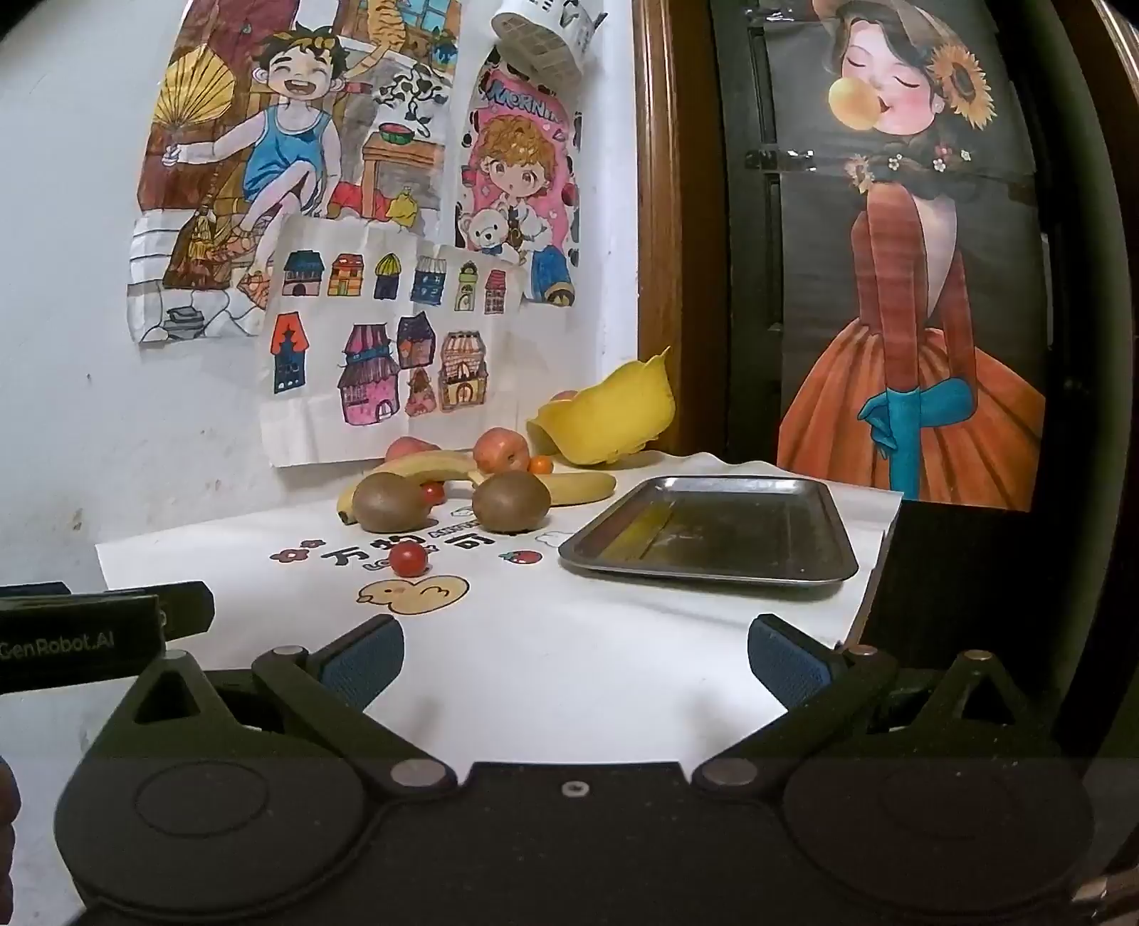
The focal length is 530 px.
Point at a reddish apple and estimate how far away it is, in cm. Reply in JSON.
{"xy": [500, 451], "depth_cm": 61.8}
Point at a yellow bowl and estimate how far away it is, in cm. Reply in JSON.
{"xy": [611, 419], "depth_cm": 66.0}
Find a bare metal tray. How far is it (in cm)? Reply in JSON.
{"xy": [713, 528], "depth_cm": 45.6}
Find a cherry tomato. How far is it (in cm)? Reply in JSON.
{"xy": [409, 558], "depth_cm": 34.0}
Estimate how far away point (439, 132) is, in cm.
54.7
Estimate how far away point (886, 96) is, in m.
0.733
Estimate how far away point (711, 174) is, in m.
0.863
